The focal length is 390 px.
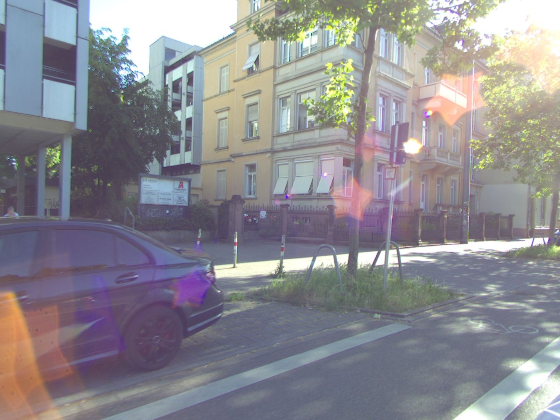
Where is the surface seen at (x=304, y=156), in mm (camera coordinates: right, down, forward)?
(1398, -3005, 23135)

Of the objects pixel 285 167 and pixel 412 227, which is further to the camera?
pixel 285 167

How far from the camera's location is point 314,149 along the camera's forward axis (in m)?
22.5

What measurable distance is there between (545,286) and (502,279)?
871mm

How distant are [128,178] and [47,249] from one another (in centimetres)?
2302

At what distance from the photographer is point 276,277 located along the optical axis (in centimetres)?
883

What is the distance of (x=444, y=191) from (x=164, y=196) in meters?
23.4

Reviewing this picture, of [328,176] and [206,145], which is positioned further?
[206,145]

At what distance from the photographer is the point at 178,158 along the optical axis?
49693 mm

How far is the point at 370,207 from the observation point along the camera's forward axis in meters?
22.9

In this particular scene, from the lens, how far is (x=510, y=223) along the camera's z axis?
3107 centimetres

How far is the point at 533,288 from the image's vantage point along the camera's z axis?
9396 mm

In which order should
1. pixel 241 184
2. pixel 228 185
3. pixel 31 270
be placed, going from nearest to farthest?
pixel 31 270 → pixel 241 184 → pixel 228 185

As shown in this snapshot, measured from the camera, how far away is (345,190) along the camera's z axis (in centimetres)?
2211

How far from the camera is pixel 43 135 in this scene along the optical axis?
15874mm

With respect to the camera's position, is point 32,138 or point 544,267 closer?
point 544,267

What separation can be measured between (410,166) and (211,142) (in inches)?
592

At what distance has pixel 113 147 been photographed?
63.3 feet

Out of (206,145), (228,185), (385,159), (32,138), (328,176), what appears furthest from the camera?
(206,145)

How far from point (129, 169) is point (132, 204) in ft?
18.1

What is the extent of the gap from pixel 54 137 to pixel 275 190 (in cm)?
1266

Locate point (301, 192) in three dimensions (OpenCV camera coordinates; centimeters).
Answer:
(125, -103, 2334)

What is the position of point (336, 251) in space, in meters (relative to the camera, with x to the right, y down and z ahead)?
(0.97, 0.70, 6.97)
